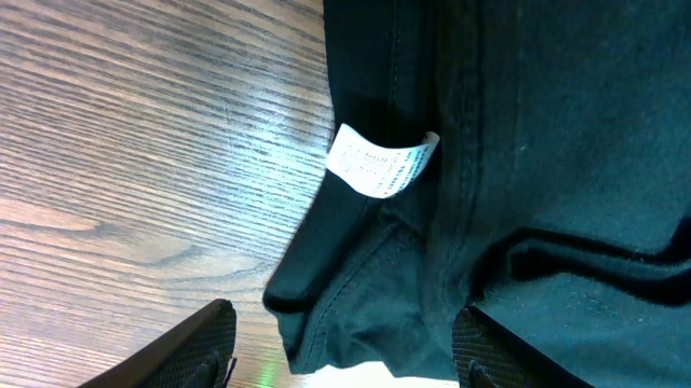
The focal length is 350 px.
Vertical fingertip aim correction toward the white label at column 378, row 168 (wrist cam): Up
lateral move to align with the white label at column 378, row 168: Right by 0.01 m
